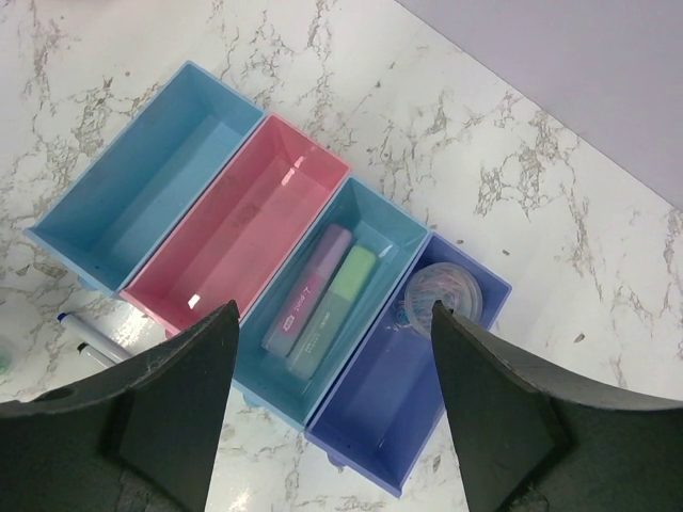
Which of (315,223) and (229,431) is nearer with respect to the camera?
(315,223)

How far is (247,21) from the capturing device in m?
0.398

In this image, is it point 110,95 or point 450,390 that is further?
point 110,95

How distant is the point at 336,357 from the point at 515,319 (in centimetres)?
17.4

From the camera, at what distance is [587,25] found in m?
0.329

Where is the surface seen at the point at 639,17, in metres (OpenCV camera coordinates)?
(0.220, -0.176, 0.304)

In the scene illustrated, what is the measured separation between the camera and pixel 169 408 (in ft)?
0.293

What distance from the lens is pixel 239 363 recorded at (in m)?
0.323

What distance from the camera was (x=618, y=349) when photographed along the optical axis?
385 mm

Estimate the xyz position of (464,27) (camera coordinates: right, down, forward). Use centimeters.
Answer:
(12.1, -22.3, 40.1)

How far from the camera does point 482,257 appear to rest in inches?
15.15

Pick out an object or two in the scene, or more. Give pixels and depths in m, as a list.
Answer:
- green bar [343,293]: 0.343 m
- pink bar [310,283]: 0.341 m
- round roll [442,293]: 0.321 m

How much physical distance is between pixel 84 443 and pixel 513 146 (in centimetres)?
43.0

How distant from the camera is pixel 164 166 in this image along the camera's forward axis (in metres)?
0.360

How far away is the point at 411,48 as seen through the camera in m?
0.416

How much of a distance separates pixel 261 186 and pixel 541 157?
10.82 inches

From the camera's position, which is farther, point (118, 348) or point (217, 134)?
point (217, 134)

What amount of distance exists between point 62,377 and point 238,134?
245 millimetres
